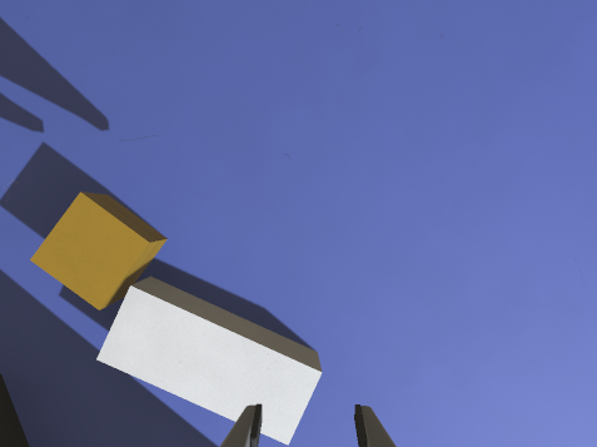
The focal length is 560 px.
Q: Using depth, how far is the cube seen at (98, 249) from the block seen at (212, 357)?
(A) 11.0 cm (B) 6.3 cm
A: (B)
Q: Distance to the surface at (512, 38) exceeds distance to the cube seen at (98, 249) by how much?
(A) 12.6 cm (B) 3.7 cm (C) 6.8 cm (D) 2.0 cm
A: (B)
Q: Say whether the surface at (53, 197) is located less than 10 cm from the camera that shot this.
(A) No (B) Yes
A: (A)
